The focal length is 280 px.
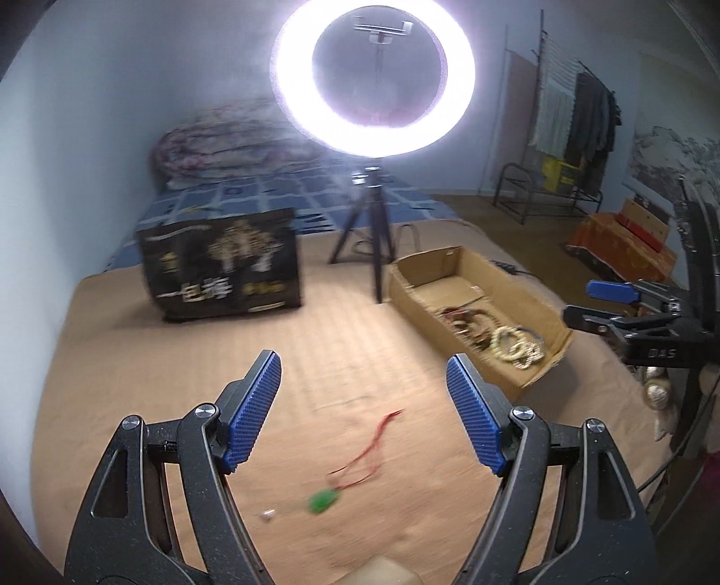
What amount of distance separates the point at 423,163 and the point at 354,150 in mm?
1653

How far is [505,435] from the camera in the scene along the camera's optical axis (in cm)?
6.7

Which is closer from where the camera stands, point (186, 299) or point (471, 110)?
point (186, 299)

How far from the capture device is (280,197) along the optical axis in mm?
813

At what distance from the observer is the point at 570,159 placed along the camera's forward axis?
173.3 centimetres

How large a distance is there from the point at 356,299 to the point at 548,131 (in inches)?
80.81

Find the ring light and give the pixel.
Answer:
(374, 77)

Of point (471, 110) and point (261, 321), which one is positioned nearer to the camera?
point (261, 321)

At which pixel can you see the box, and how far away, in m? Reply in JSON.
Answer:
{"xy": [509, 383], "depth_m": 0.248}

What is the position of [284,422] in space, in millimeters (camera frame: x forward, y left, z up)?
(261, 81, -148)

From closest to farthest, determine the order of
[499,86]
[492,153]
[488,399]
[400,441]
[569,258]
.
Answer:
[488,399]
[400,441]
[569,258]
[499,86]
[492,153]

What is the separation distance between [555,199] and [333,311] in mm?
2893

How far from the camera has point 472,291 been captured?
46.1 cm

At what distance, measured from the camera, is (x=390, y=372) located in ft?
1.076

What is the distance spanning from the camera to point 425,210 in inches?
31.77

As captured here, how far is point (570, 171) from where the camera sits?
1675mm

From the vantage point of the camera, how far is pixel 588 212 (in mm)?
2358

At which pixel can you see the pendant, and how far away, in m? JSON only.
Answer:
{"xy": [323, 501], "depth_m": 0.195}

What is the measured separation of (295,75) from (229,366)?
0.374 metres

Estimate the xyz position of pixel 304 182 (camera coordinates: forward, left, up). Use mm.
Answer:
(958, 207, 375)
